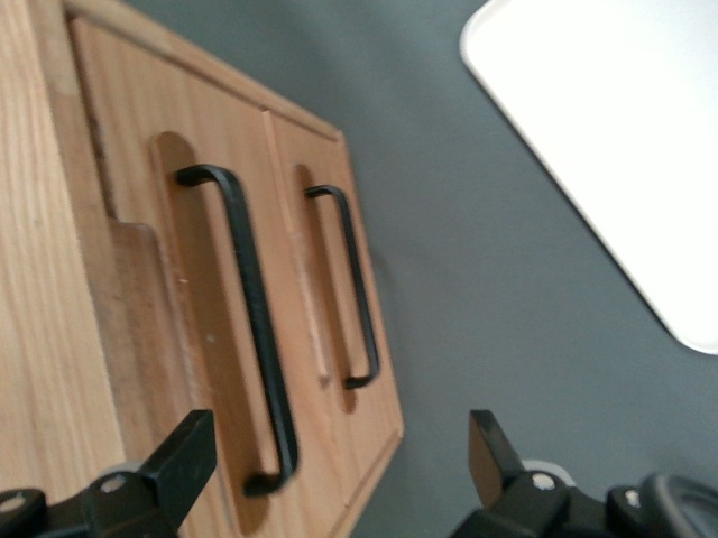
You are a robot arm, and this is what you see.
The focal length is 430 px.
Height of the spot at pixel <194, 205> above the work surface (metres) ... 0.267
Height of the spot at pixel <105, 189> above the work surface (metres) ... 0.319
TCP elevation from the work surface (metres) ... 0.318
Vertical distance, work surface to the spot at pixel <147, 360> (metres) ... 0.319
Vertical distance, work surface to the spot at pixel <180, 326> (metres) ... 0.295
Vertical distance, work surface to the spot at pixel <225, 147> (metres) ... 0.225
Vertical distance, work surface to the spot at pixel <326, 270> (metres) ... 0.125
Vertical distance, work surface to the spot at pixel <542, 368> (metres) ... 0.000
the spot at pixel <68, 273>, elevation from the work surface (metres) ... 0.338
